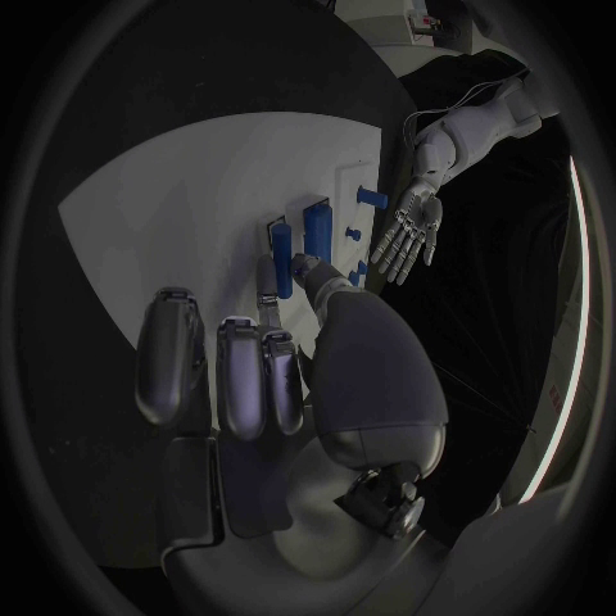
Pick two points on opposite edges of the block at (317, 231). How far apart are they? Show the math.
Actual span ≈ 2.6 cm
Edge pixels: (304, 231), (331, 231)
Apparent span = 331 - 304 = 27 px
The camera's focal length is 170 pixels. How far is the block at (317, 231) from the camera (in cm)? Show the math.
Depth = focal length · actual span / apparent span = 170 · 2.6 / 27 = 16.4 cm
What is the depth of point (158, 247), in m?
0.083
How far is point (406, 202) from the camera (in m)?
0.314
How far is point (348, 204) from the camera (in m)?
0.226
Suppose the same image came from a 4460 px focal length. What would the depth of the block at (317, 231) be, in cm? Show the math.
Depth = focal length · actual span / apparent span = 4460 · 2.6 / 27 = 429.5 cm
